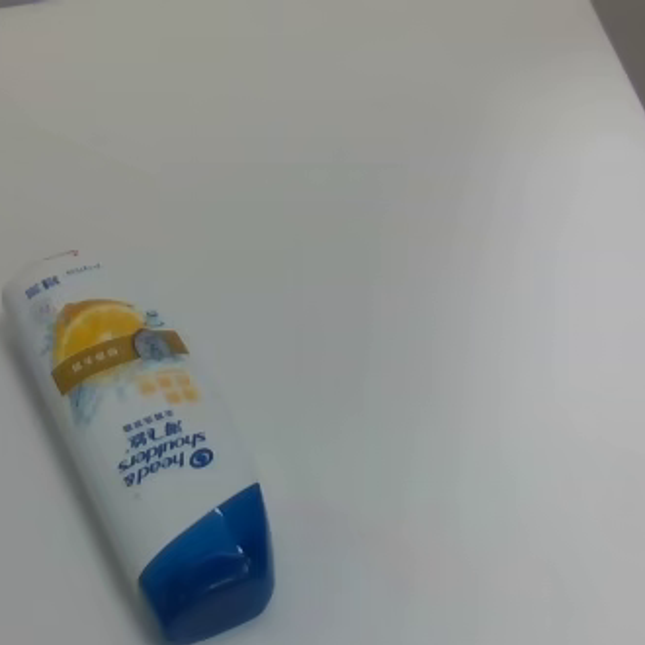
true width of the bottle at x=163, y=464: 0.06 meters
